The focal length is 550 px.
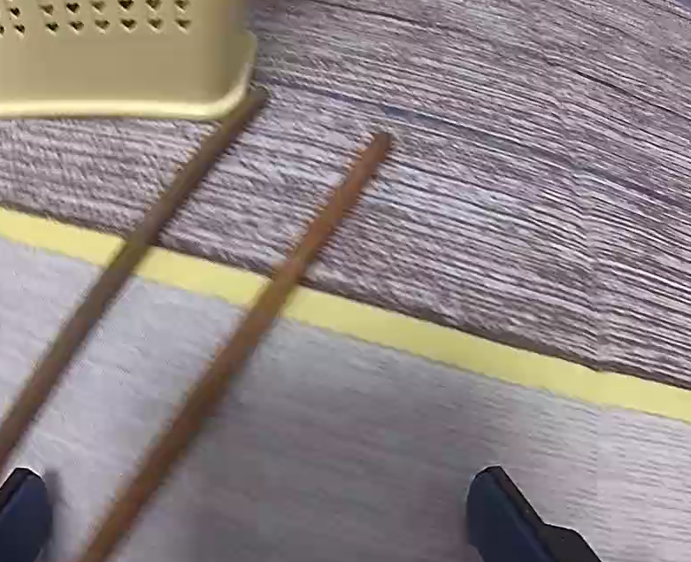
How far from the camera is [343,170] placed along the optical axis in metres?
0.170

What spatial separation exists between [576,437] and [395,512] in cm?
5.3

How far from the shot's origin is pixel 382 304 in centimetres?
14.4

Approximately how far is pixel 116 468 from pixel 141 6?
13.0 centimetres

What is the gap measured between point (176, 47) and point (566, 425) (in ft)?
0.515

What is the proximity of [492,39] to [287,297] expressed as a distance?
0.179m

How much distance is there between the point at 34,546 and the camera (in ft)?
0.289

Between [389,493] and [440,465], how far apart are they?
0.046 ft

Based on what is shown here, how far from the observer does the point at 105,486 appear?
10.5cm

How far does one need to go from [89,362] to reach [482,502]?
0.097 meters

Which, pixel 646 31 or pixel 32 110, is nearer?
pixel 32 110

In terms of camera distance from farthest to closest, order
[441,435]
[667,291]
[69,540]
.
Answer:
[667,291] > [441,435] > [69,540]

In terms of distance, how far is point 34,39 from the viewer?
0.145 m

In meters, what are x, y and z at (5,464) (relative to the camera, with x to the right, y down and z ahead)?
(-0.078, 0.042, 0.103)

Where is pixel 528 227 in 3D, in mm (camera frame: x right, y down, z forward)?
(59, -17, 168)

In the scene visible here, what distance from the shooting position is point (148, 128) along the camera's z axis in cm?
17.1

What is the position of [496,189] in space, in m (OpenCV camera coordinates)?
(0.051, -0.031, 0.176)

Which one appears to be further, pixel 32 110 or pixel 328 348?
pixel 32 110

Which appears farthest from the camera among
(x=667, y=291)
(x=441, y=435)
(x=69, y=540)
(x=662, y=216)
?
(x=662, y=216)

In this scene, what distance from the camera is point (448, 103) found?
0.201m

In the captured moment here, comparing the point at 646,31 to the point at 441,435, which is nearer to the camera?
the point at 441,435

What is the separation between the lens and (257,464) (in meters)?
0.114

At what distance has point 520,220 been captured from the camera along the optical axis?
6.67 inches
